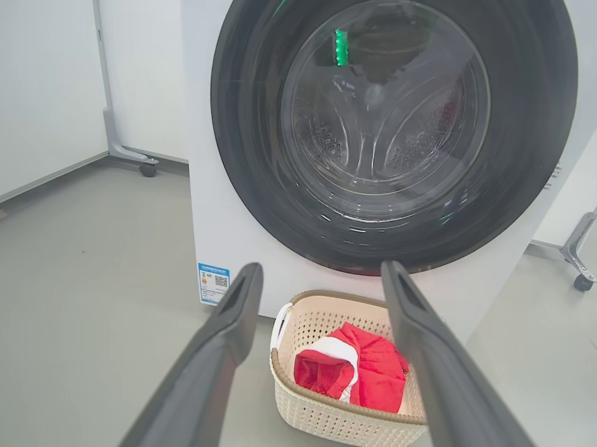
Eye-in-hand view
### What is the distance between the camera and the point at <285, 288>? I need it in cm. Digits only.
57.6

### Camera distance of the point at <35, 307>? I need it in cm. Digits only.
51.7

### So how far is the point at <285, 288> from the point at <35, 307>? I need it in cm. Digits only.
42.7

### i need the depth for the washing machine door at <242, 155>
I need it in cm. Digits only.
46.3

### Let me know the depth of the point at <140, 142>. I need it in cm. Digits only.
102.6

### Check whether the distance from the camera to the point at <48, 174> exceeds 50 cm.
Yep

